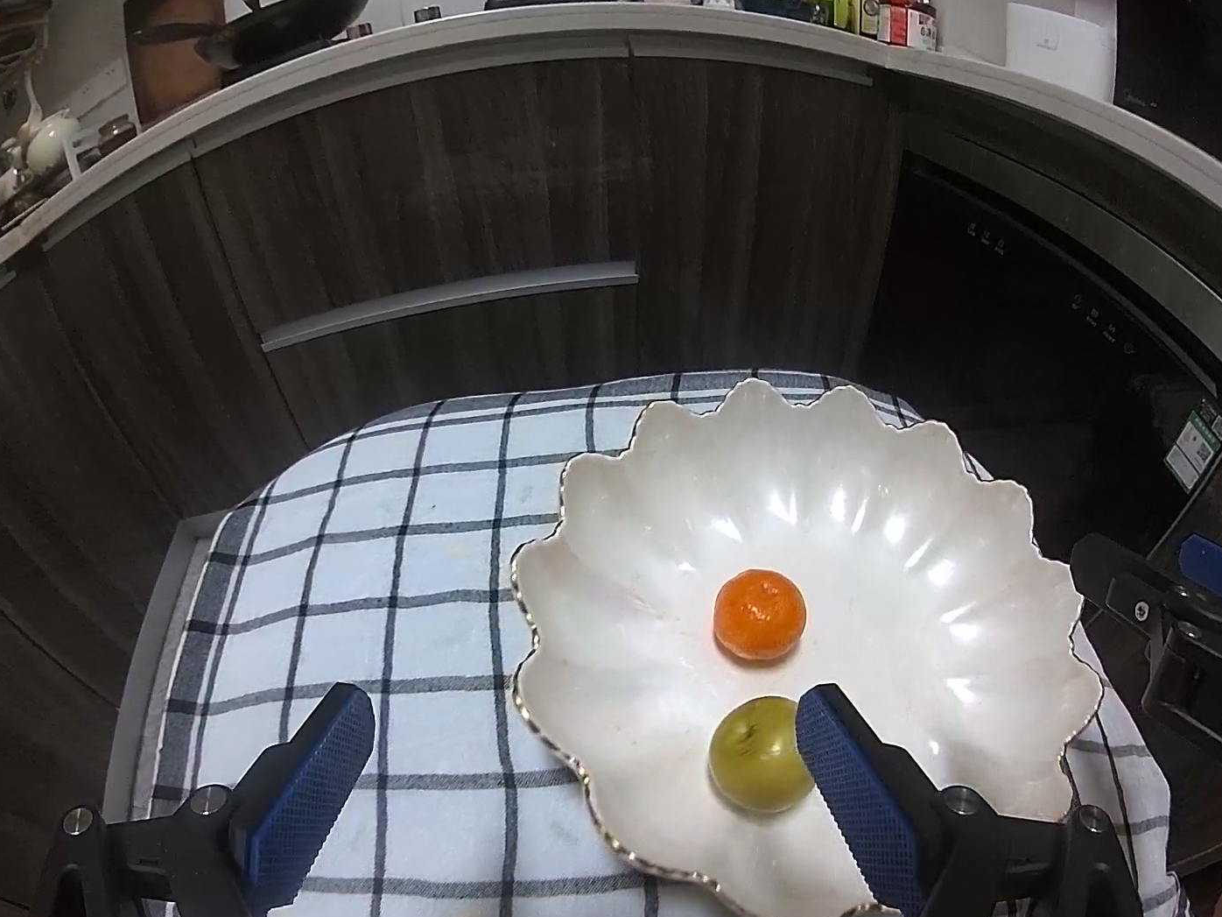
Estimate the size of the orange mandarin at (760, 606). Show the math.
True size: about 4.6 cm
Edge pixels: (753, 665), (765, 569)
Apparent size = sqrt((765 - 753)^2 + (665 - 569)^2) = 97 px
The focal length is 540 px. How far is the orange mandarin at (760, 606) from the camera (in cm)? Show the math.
Distance = focal length * true size / apparent size = 540 * 4.6 / 97 = 25.6 cm
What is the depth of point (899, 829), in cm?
6.2
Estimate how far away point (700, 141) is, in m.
0.567
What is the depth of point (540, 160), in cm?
57.4
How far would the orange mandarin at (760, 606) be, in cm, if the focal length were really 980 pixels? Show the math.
Distance = focal length * true size / apparent size = 980 * 4.6 / 97 = 46.5 cm
